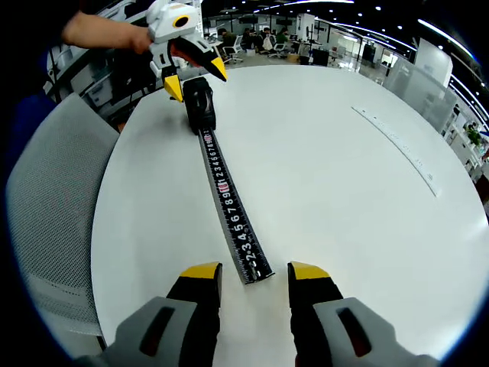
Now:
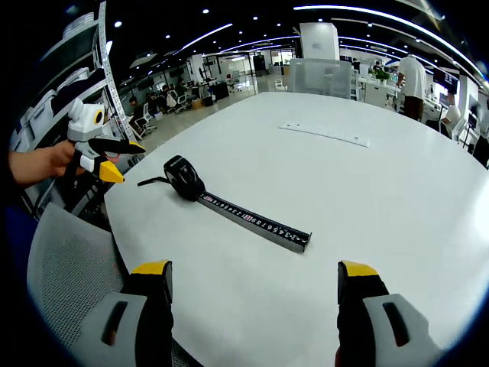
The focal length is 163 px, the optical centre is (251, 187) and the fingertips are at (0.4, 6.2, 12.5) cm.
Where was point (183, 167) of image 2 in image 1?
[200, 90]
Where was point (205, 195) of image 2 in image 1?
[208, 133]
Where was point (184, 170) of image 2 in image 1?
[195, 93]
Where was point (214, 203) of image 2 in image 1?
[207, 147]
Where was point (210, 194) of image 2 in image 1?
[213, 135]
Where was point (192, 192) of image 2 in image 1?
[196, 123]
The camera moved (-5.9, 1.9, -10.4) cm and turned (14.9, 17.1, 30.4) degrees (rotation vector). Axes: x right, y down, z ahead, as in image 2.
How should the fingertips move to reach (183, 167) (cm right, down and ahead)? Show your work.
Match in image 1: (200, 90)
Lens distortion: too large to triangulate
Depth by eye ≈ 29.9 cm
Right of the camera ≈ -13.3 cm
Down from the camera ≈ -4.1 cm
From the fingertips = (right, down, depth) - fingertips = (-13.3, -4.1, 29.9) - (0.4, 6.2, 12.5) = (-13.7, -10.3, 17.4) cm
Between the fingers? no
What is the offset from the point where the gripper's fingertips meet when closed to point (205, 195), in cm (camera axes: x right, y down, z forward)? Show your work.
Match in image 1: (208, 133)
Lens distortion: small
Corrected for the turn = (208, 133) rotated by (-14.9, -17.1, -30.4) degrees = (140, 217)
Shift in x = 140 - 205 = -65 px
Pixels from centre = 140 - 251 = -111 px
Depth = (focal length × move right - pixels from centre × move ahead) / shift = (163 × (-5.9) - (-111) × (-10.4)) / (-65) = (-961.7 - 1154.4) / (-65) = -2116.1 / (-65) = 32.6 cm
Right of the camera ≈ -9.5 cm
Down from the camera ≈ 1.6 cm
From the fingertips = (right, down, depth) - fingertips = (-9.5, 1.6, 32.6) - (0.4, 6.2, 12.5) = (-9.9, -4.6, 20.1) cm
Between the fingers? no
